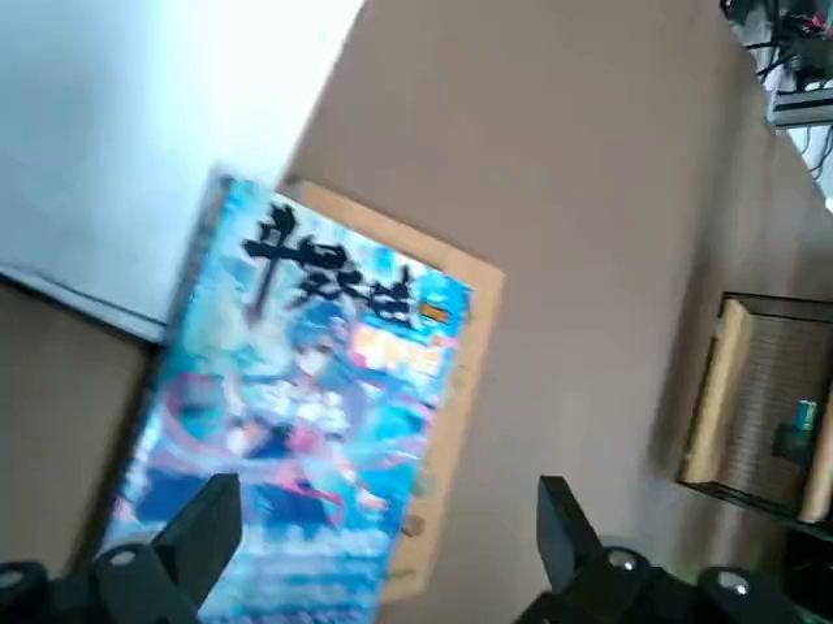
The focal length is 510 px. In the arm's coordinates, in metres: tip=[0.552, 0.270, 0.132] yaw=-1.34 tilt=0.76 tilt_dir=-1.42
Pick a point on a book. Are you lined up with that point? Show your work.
Book: pixel (292, 423)
Going straight down, the gripper lands at: (259, 406)
Error right in the image ≈ 0.016 m
Error up in the image ≈ -0.012 m
Image right, in the arm's axes = (cos(yaw), sin(yaw)) = (cos(-1.34), sin(-1.34)) = (0.229, -0.973)
Image up, in the arm's axes = (-sin(yaw), cos(yaw)) = (0.973, 0.229)
Move = error right × image right + error up × image up = 0.016 × (0.229, -0.973) + (-0.012) × (0.973, 0.229) = (-0.008, -0.018) m
Target = tip + move = (0.552, 0.270) + (-0.008, -0.018) = (0.544, 0.252) m
Distance to move = √((-0.008)² + (-0.018)²) = 0.01970 m
Lined up (within 0.02 m)? 0.01970 < 0.02, so yes
